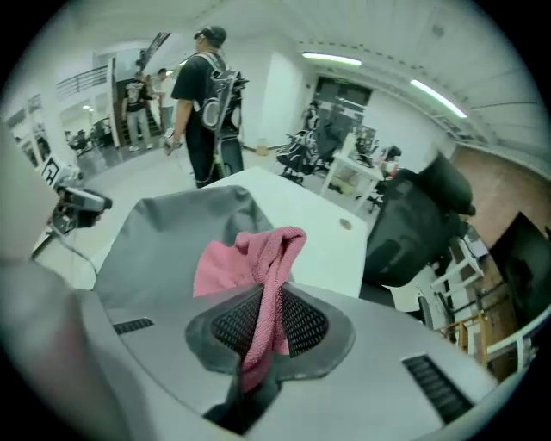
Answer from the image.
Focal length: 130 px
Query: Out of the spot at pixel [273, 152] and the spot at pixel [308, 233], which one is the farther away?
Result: Comparing the spot at pixel [308, 233] and the spot at pixel [273, 152], the more distant object is the spot at pixel [273, 152].
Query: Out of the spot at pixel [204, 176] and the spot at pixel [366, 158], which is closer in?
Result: Of the spot at pixel [204, 176] and the spot at pixel [366, 158], the lower depth value goes to the spot at pixel [204, 176].
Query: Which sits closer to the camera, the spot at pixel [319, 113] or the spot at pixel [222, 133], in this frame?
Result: Between the spot at pixel [319, 113] and the spot at pixel [222, 133], the lens is nearest to the spot at pixel [222, 133].
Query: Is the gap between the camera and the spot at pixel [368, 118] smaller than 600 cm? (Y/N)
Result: Y.
